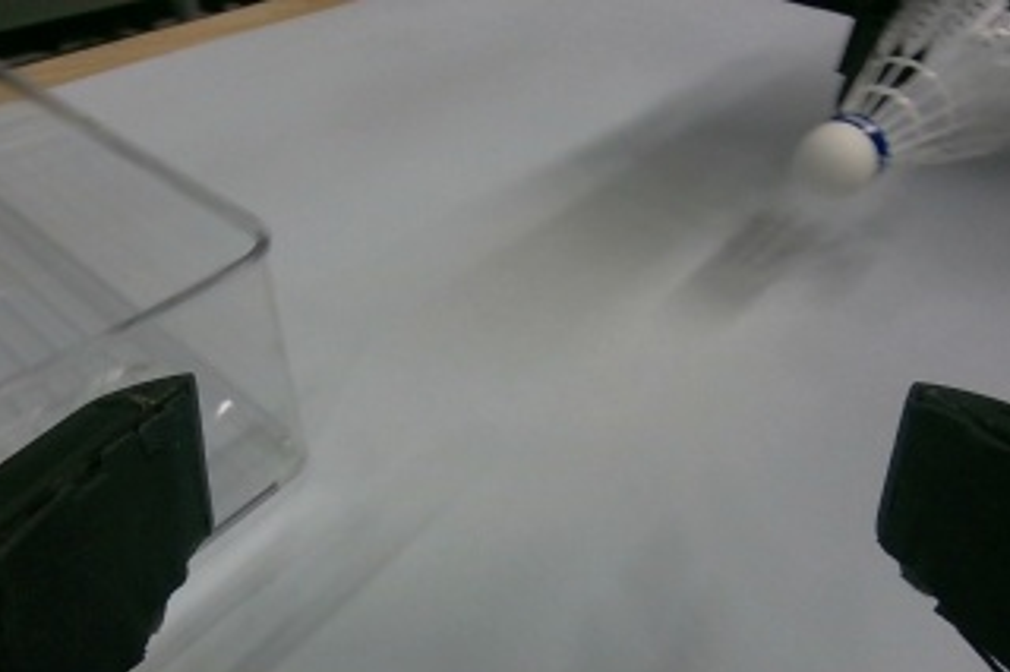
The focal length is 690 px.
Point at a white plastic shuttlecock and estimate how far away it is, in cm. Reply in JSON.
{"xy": [945, 89], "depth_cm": 22.3}
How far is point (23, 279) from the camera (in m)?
0.254
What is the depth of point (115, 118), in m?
0.349
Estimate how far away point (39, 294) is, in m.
0.248
